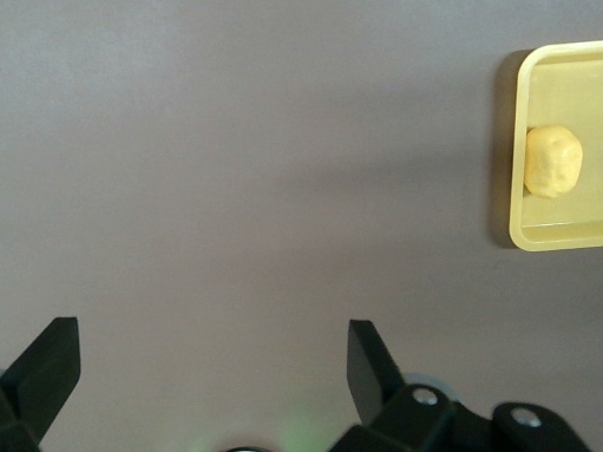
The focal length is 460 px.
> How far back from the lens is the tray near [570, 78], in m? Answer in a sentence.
The tray near [570, 78] appears at a camera distance of 0.565 meters.
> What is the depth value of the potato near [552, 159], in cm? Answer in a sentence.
The camera sees the potato near [552, 159] at a depth of 55.0 centimeters.
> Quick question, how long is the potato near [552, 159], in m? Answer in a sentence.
Lengthwise, the potato near [552, 159] comes in at around 0.089 meters.
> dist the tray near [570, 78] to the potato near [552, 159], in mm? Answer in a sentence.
In the real scene, the tray near [570, 78] and the potato near [552, 159] are separated by 108 millimeters, point to point.
